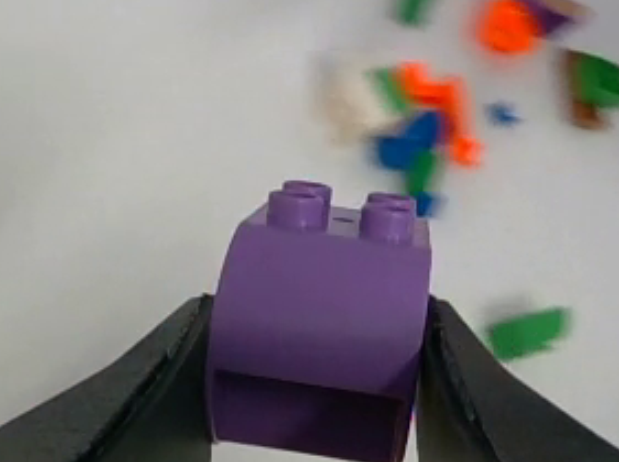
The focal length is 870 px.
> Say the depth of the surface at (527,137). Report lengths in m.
The camera is 0.613m from the surface at (527,137).
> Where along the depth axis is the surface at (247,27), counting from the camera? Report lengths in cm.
Roughly 50.0cm.
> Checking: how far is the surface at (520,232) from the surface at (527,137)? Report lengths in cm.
Straight line: 8.0cm.
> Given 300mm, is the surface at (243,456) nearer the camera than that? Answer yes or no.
No
